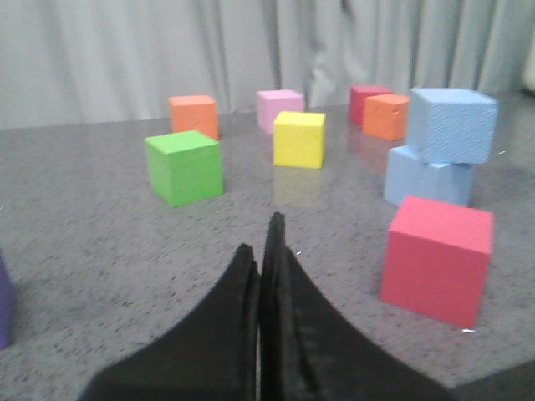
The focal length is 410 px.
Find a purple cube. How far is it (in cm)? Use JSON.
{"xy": [272, 102], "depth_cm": 65.4}
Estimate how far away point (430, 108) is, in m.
0.371
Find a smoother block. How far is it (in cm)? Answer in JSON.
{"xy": [439, 251], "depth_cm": 26.3}
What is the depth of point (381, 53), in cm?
86.6
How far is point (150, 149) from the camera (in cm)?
44.2
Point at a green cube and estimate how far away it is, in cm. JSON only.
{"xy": [185, 159], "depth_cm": 41.6}
